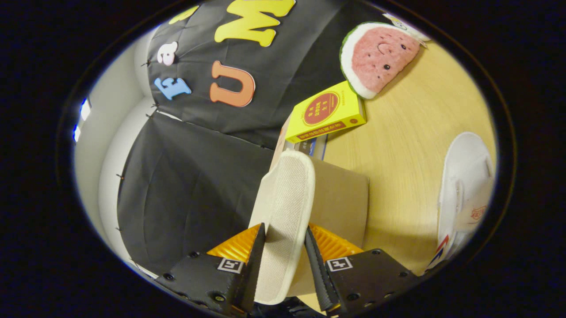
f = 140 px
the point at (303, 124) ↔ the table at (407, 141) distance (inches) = 12.2
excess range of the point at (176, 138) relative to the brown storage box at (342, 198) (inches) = 29.6
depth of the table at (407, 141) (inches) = 6.7
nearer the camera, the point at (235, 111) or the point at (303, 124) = point at (303, 124)
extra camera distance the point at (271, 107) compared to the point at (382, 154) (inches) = 21.5
